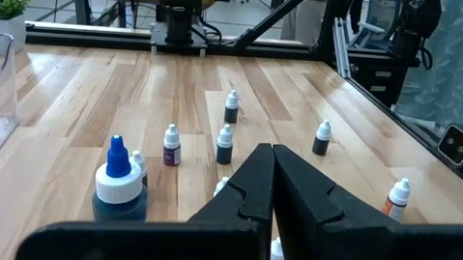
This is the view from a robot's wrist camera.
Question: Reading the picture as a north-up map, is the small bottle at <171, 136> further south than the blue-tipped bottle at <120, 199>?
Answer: no

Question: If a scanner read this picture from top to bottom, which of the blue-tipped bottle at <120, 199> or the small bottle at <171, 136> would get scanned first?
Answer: the small bottle

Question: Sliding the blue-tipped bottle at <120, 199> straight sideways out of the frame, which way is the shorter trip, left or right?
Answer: left

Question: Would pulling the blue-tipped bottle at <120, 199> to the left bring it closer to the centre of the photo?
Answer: no

